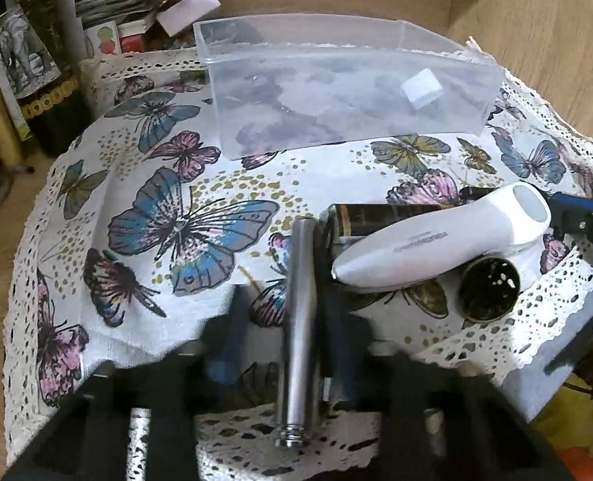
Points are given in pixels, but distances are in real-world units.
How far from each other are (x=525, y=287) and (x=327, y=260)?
0.122m

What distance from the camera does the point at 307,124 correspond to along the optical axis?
183 millimetres

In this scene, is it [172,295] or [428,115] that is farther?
[428,115]

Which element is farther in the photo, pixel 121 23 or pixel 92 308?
pixel 121 23

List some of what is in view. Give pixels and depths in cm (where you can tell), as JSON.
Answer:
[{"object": "clear plastic bin", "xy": [349, 81]}, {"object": "elephant label", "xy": [32, 57]}, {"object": "dark flat box", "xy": [382, 218], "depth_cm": 14.7}, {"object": "small white cube", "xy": [422, 88], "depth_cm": 18.1}, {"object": "butterfly cloth", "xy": [174, 218], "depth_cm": 15.3}, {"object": "silver metal cylinder", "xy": [302, 331], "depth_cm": 10.4}]

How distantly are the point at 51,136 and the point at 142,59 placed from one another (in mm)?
127

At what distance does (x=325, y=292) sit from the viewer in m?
0.114

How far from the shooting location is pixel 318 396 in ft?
0.307

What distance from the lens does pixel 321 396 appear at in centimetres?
9.7

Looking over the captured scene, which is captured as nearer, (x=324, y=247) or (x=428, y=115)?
(x=324, y=247)

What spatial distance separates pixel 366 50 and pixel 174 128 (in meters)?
0.156

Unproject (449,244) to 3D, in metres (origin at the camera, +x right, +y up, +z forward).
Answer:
(0.071, -0.003, 0.120)

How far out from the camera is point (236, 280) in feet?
0.434

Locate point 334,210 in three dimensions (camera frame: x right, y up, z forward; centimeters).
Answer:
(2.0, 1.6, 14.9)

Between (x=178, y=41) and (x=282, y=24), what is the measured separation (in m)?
0.122

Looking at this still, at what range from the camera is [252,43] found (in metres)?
0.259

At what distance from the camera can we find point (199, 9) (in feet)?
0.781

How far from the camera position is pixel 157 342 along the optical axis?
0.358ft
